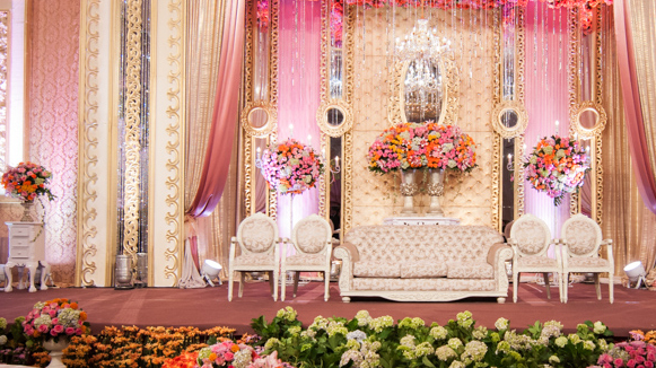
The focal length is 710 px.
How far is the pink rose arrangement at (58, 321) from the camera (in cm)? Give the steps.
Edges: (22, 324), (86, 314)
True span ~ 37.5 cm
Span in pixels = sqrt((86 - 22)**2 + (324 - 314)**2) = 65 px
Depth = focal length * true span / span in pixels = 710 * 37.5 / 65 = 409.6 cm
